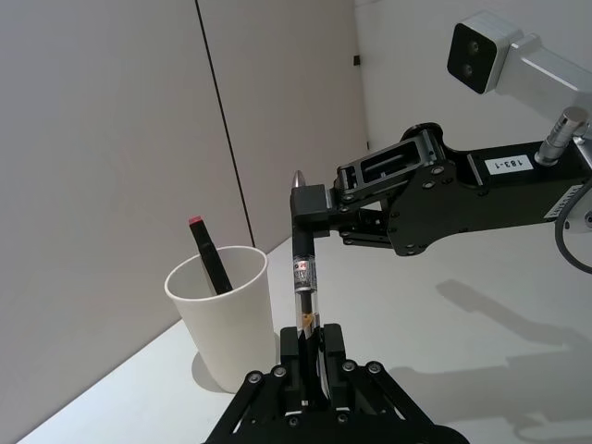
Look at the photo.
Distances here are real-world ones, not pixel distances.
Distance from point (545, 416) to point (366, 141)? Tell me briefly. Roughly 0.610 meters.
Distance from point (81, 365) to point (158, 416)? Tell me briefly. Roughly 0.101 meters.
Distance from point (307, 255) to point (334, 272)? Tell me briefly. Roughly 0.328 meters.
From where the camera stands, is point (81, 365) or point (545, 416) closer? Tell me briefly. Point (545, 416).
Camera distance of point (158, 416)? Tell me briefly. About 0.323 meters.
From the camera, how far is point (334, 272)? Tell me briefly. 0.497 meters or so.
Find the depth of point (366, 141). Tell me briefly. Maybe 0.792 meters.
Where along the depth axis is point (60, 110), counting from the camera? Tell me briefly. 0.322 meters from the camera.
